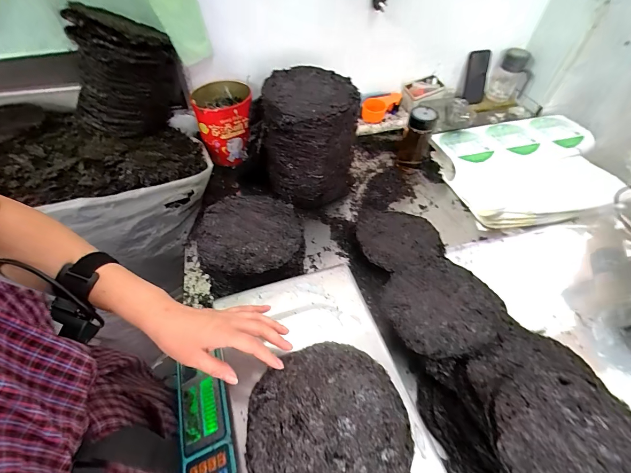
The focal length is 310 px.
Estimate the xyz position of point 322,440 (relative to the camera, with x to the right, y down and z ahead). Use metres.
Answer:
(0.008, 0.244, 0.371)

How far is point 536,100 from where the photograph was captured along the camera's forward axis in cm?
113.5

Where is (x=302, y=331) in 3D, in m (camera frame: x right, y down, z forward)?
(-0.019, 0.142, 0.462)

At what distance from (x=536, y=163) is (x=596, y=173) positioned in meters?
0.187

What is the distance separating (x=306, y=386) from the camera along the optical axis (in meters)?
0.409

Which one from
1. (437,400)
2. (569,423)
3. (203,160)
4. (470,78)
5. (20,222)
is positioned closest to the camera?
(20,222)

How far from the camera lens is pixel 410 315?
22.46 inches

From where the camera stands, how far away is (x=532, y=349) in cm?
52.9

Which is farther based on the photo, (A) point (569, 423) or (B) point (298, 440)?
(A) point (569, 423)

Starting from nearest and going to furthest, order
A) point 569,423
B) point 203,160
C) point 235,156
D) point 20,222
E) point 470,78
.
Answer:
1. point 20,222
2. point 569,423
3. point 203,160
4. point 235,156
5. point 470,78

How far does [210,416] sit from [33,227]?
32.3 cm

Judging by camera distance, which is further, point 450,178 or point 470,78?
point 470,78

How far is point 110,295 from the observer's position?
1.104 ft

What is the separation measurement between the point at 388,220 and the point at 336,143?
23.0 centimetres

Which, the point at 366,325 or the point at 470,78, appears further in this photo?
the point at 470,78

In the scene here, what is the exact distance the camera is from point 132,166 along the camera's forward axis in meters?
0.735

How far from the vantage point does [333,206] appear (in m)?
0.860

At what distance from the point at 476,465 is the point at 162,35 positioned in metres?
1.094

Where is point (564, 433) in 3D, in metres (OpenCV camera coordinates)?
(0.336, 0.267, 0.420)

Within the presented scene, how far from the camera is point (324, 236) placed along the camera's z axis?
78.8cm

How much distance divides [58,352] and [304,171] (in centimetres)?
56.5

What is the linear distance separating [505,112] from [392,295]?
36.58 inches

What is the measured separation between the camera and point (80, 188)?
676 millimetres
